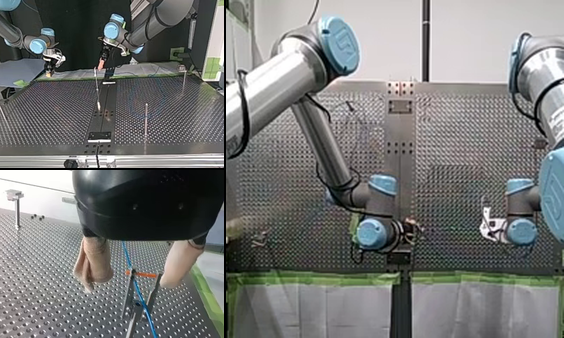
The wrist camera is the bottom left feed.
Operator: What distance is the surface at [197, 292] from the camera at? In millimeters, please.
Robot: 522mm
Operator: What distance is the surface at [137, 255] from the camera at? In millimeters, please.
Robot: 668mm
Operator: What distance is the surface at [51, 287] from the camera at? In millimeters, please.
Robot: 445mm
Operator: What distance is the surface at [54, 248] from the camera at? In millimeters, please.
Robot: 615mm
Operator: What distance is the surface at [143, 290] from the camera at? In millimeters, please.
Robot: 485mm
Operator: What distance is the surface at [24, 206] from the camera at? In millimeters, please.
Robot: 1267mm
